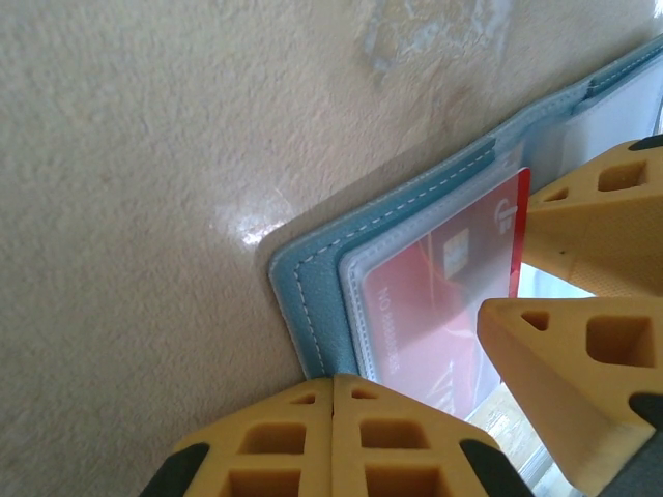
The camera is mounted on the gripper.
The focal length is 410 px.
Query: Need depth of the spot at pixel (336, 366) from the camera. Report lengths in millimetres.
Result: About 86 mm.
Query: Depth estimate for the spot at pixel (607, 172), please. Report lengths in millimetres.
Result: 105 mm, roughly.
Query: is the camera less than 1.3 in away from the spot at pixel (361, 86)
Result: No
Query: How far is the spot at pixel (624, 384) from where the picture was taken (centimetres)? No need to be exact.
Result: The spot at pixel (624, 384) sits about 7 cm away.
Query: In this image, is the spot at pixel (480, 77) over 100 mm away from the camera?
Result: No
